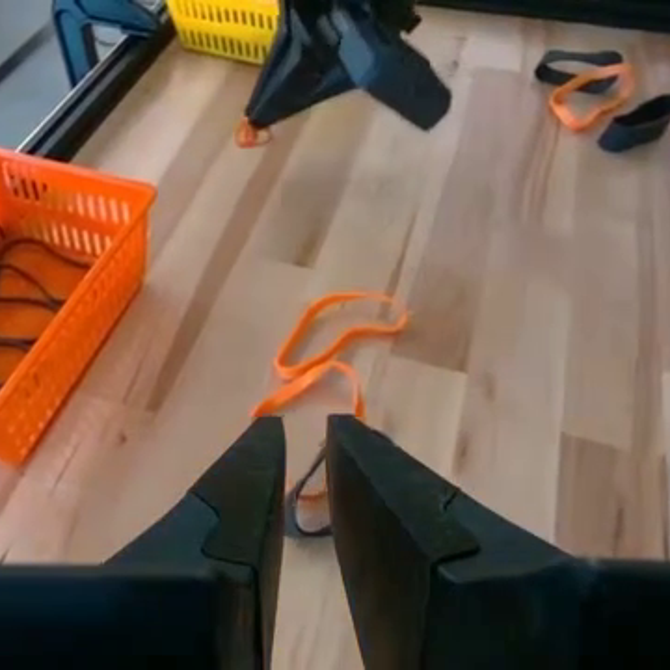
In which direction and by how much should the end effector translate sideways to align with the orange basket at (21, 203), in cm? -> Probably 14.2 cm to the left.
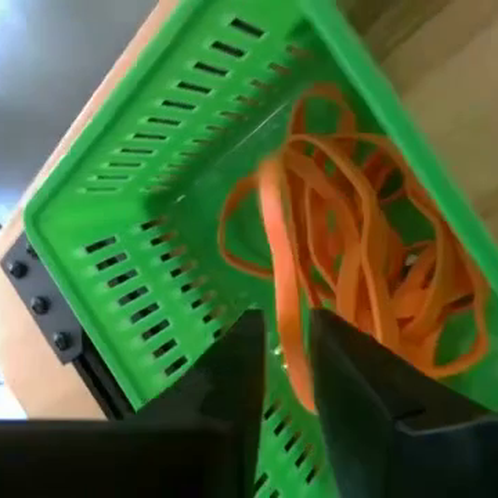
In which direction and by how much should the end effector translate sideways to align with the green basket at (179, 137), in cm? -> Probably 3.2 cm to the left.
